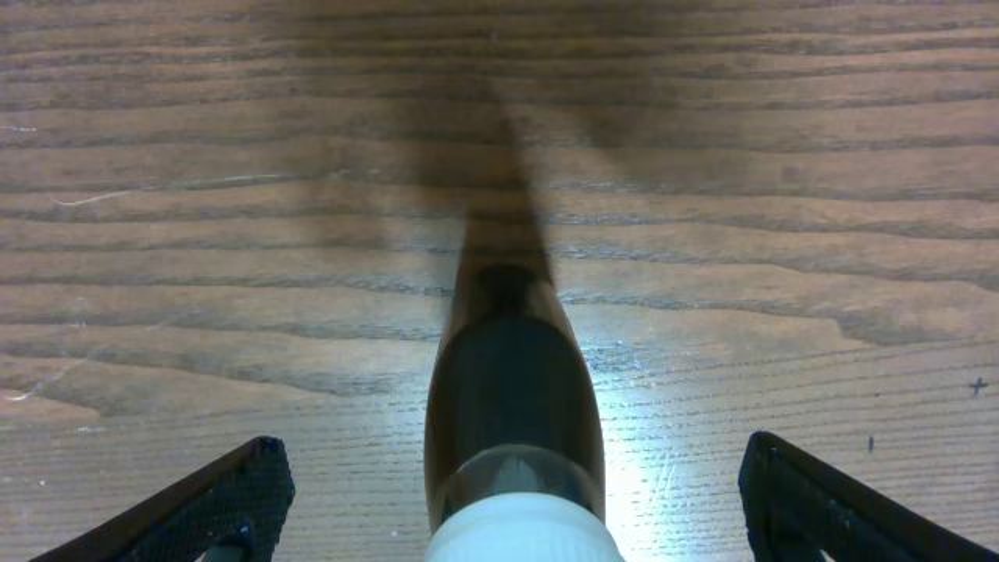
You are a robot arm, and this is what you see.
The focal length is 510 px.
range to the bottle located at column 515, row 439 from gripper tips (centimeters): 2.1
